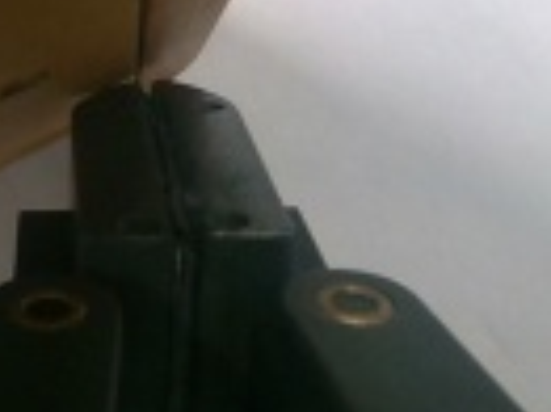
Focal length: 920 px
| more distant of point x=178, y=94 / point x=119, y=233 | point x=178, y=94 |
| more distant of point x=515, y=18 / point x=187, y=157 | point x=515, y=18 |
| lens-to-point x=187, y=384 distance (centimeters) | 7.9 |
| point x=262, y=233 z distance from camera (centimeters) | 7.7 |
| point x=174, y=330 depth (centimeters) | 7.7 |
